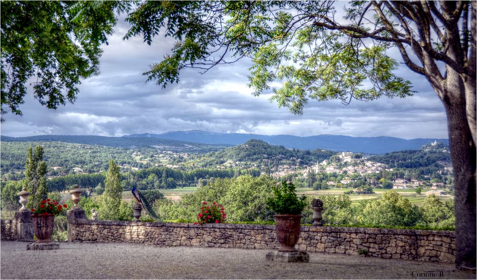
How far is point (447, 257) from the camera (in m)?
9.12
